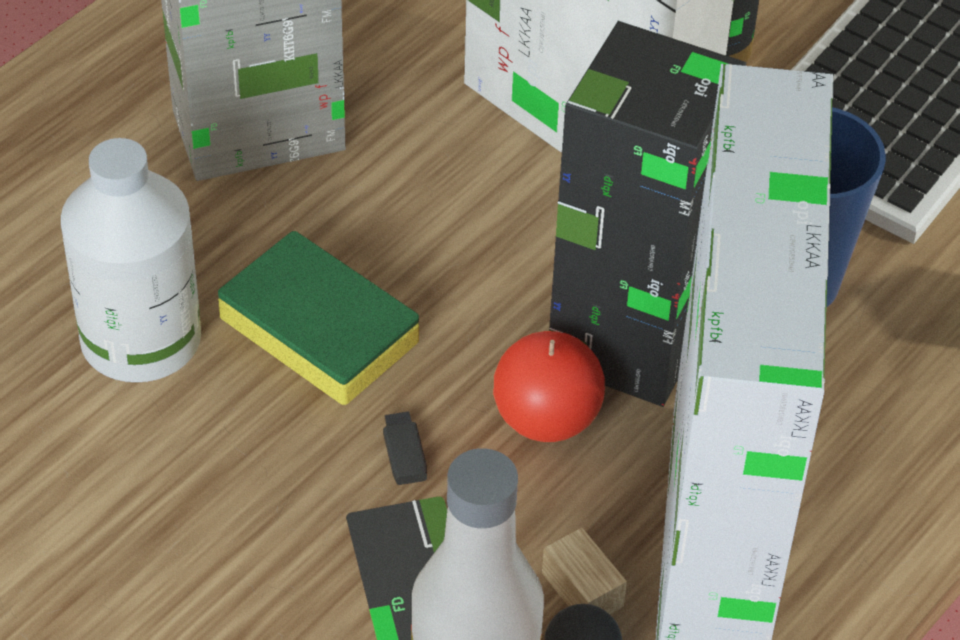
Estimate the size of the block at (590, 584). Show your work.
Physical span: about 4.6 cm
Edge pixels: (555, 542), (612, 611)
Span in the image = sqrt((612 - 555)^2 + (611 - 542)^2) = 89 px
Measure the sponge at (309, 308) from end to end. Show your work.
Physical span: about 10.2 cm
Edge pixels: (248, 265), (390, 366)
Span in the image = sqrt((390 - 248)^2 + (366 - 265)^2) = 174 px
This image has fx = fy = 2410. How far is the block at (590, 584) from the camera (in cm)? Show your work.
Depth = focal length * physical span / span in the image = 2410 * 4.6 / 89 = 124.6 cm
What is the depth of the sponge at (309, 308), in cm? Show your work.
Depth = focal length * physical span / span in the image = 2410 * 10.2 / 174 = 141.3 cm
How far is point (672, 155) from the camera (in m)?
1.198
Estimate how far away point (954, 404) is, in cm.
135.1
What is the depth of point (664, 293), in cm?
127.4
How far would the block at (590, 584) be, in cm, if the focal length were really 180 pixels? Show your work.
Depth = focal length * physical span / span in the image = 180 * 4.6 / 89 = 9.3 cm
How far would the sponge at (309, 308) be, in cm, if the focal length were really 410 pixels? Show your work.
Depth = focal length * physical span / span in the image = 410 * 10.2 / 174 = 24.0 cm
